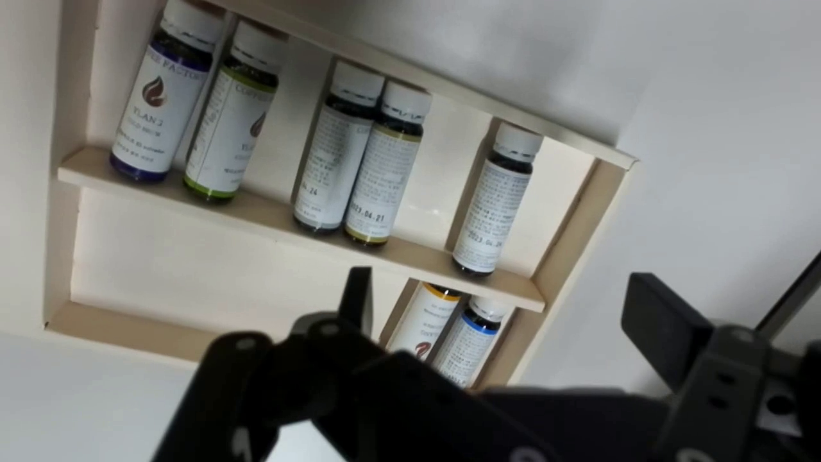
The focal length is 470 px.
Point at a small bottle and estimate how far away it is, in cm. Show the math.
Pixel: (392, 148)
Edges: (361, 243), (411, 87)
Span in the image = sqrt((411 - 361)**2 + (243 - 87)**2) = 164 px
Physical span ~ 7.7 cm
Depth = focal length * physical span / span in the image = 470 * 7.7 / 164 = 22.1 cm
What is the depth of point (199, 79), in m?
0.20
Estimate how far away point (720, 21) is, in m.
0.23
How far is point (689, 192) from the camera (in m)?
0.27
